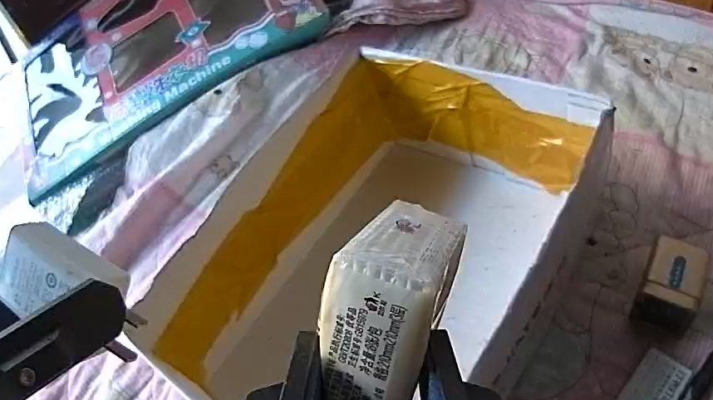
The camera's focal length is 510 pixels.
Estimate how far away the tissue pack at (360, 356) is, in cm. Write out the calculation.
Actual size ≈ 2.2 cm
Edge pixels: (319, 342), (418, 376)
Size in the image = √((418 - 319)² + (376 - 342)²) = 105 px
Distance = focal length × actual size / size in the image = 510 × 2.2 / 105 = 10.7 cm
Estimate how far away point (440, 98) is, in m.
0.422
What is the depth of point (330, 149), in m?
0.457
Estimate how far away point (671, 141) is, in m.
0.424
